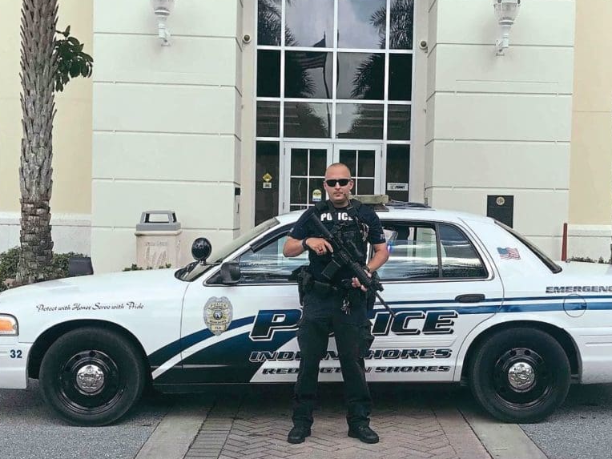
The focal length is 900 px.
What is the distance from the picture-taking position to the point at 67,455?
592cm

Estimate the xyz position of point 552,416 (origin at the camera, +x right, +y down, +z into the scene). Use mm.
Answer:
(1900, 1446, 6859)

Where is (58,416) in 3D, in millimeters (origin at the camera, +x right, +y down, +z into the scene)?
(-1833, 1388, 6741)

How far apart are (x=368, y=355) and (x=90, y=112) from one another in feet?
31.9

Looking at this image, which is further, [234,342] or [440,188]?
[440,188]

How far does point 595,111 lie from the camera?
14790 millimetres

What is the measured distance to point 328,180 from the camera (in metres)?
6.14

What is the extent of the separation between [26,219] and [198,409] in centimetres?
409

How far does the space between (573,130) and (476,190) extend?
2296mm

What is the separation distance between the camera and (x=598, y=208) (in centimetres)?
1471

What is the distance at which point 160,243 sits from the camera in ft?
42.4

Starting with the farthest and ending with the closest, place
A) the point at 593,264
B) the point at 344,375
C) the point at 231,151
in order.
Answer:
the point at 231,151
the point at 593,264
the point at 344,375

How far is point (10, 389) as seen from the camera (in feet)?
25.4

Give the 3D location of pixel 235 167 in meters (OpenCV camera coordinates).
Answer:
(-1.08, -0.94, 13.88)

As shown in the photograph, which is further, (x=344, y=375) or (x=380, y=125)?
(x=380, y=125)

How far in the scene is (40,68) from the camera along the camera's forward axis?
10.1 metres

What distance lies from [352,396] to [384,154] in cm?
925

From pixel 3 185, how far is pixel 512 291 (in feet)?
35.7

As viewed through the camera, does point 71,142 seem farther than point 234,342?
Yes

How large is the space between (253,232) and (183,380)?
1229mm

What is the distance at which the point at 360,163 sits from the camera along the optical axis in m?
15.1

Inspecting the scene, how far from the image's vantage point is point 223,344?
6.48 meters

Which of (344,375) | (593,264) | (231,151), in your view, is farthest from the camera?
(231,151)
